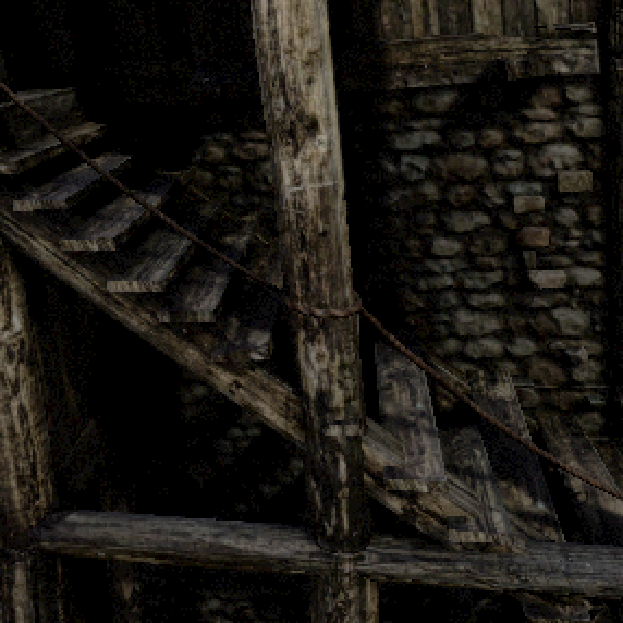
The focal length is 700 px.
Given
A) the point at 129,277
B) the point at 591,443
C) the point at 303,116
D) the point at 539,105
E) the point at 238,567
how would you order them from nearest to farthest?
the point at 303,116
the point at 129,277
the point at 238,567
the point at 539,105
the point at 591,443

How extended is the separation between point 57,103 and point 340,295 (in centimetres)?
286

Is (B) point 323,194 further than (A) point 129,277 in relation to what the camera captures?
No

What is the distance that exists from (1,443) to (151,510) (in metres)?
3.14

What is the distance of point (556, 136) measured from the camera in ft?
19.6

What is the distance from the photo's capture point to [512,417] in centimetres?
634

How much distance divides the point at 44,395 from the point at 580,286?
458 centimetres

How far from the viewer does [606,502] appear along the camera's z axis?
589 cm

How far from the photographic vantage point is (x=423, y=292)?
656 cm

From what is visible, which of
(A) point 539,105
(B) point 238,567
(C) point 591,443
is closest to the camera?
(B) point 238,567

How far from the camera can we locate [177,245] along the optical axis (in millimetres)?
4906

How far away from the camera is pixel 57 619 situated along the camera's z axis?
542 cm

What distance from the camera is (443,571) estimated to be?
4.87m

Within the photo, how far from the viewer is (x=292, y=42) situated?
3675 mm

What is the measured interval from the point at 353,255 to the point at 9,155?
3218 mm

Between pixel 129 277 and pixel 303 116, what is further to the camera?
pixel 129 277

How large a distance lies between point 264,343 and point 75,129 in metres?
2.44

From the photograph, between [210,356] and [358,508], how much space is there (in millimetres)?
1346

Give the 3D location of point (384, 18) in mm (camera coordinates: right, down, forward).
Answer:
(601, -2455, 5651)

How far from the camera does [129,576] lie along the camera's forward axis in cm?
794

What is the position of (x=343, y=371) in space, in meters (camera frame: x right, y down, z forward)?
(0.16, 0.33, 4.42)

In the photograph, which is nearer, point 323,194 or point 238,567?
point 323,194

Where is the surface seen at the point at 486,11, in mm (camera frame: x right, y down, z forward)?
(1410, -2452, 5612)
